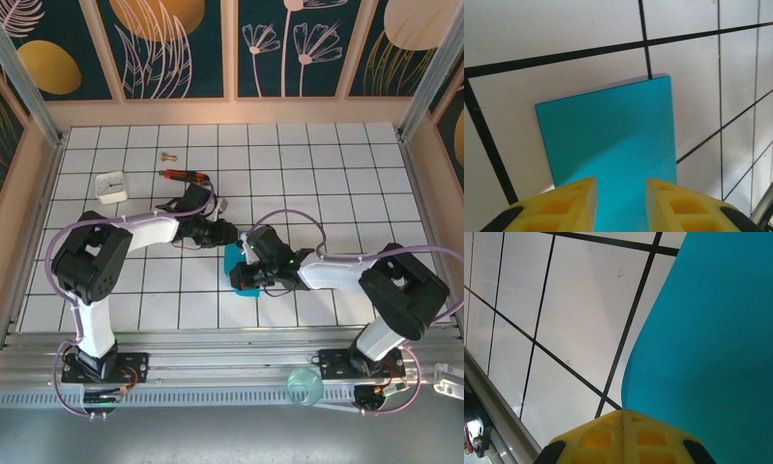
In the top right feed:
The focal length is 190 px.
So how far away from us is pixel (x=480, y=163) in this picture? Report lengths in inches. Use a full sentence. Pixel (x=480, y=163) sits 3.1 inches from the camera.
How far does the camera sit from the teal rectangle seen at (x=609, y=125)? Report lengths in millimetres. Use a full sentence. From the lens, the teal rectangle seen at (x=609, y=125) is about 114 millimetres away.
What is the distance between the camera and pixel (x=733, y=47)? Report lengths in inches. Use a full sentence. The range from the camera to pixel (x=733, y=47) is 7.9 inches.
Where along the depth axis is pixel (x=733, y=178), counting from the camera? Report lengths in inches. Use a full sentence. In camera coordinates, pixel (x=733, y=178) has a depth of 10.0 inches.
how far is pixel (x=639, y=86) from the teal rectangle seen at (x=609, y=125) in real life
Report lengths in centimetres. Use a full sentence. The teal rectangle seen at (x=609, y=125) and pixel (x=639, y=86) are 3.3 centimetres apart.
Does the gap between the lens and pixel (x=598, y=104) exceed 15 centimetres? no
